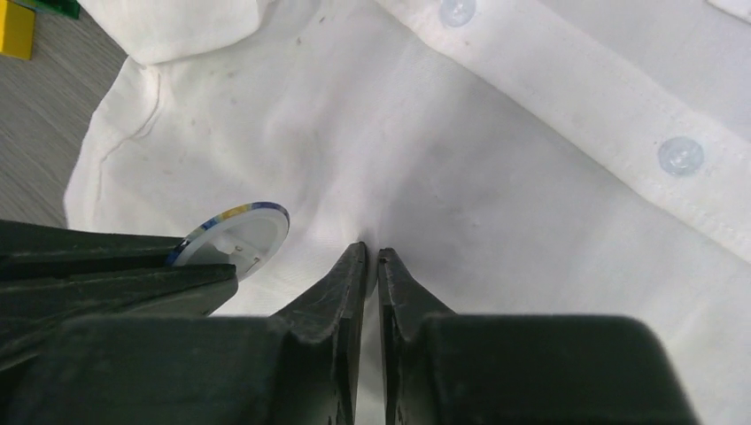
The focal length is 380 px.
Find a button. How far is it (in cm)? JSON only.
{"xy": [681, 152], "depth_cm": 11.8}
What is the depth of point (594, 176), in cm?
12.5
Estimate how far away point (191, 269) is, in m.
0.108
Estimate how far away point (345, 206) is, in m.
0.146
